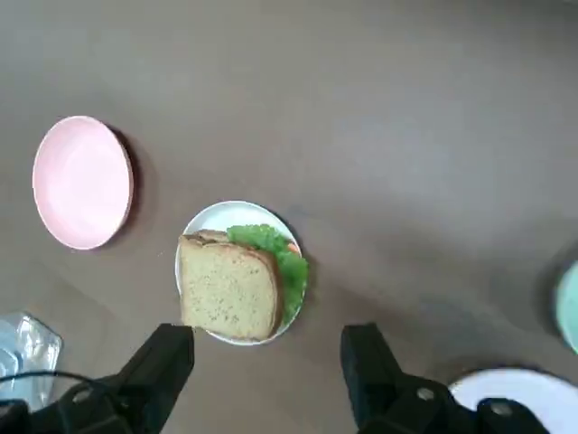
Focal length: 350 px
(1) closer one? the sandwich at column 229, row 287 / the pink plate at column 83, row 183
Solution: sandwich
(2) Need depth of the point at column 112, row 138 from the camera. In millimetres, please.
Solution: 499
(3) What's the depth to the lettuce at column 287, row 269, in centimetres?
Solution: 39.4
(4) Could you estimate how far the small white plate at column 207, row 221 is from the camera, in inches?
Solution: 18.2
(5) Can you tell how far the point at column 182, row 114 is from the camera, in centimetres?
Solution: 48.1
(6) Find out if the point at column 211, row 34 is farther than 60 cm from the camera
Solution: No.
